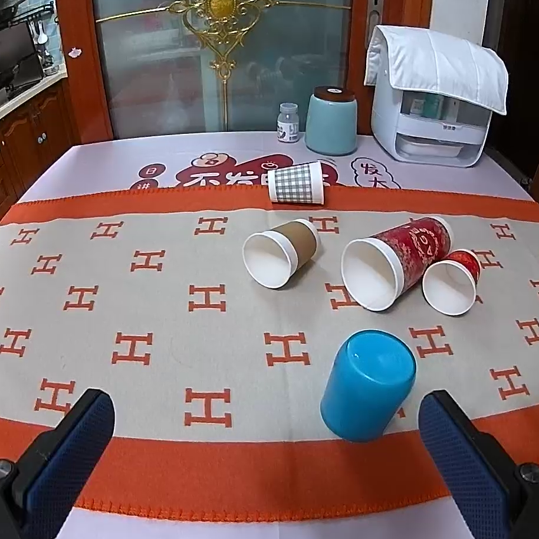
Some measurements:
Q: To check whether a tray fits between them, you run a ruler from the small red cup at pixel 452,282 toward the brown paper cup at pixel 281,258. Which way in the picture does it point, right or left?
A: Left
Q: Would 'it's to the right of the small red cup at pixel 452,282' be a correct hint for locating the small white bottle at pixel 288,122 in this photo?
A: No
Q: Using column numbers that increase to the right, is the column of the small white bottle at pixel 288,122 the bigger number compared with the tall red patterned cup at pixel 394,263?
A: No
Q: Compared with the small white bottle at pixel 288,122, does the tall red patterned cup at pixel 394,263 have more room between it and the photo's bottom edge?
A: No
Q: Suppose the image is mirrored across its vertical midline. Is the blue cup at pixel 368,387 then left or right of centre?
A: Left
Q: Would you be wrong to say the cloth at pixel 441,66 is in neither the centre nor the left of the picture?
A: No
